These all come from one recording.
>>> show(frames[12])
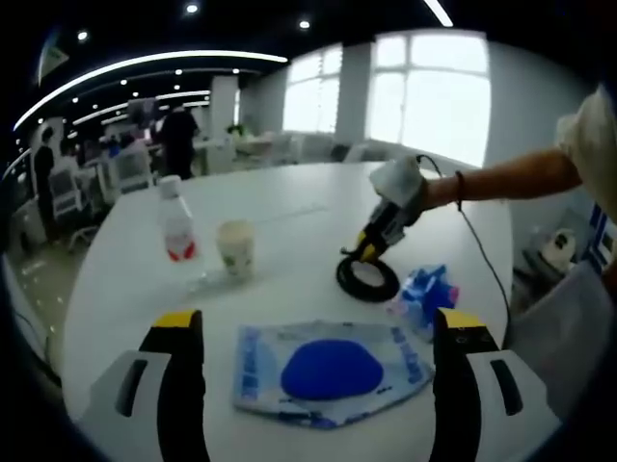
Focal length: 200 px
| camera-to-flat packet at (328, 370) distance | 18.0 centimeters |
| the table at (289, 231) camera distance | 47.5 centimeters |
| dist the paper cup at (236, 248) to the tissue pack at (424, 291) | 28.2 centimeters |
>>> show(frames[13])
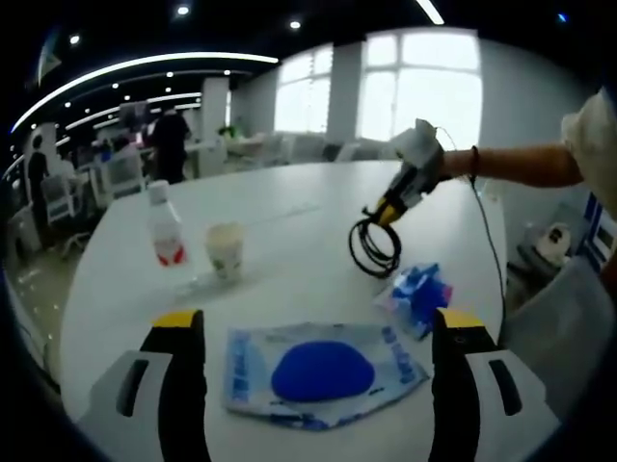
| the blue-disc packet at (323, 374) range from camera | 17.8 centimeters |
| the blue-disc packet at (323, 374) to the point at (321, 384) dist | 1.3 centimeters |
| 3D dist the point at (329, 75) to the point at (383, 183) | 295.8 centimeters |
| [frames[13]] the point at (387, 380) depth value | 16.9 centimeters |
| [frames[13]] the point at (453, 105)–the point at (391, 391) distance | 258.7 centimeters |
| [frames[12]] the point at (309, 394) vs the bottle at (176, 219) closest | the point at (309, 394) |
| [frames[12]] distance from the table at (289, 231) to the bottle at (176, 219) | 28.1 centimeters |
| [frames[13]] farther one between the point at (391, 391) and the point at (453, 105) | the point at (453, 105) |
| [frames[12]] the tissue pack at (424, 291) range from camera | 26.0 centimeters |
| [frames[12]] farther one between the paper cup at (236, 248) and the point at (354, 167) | the point at (354, 167) |
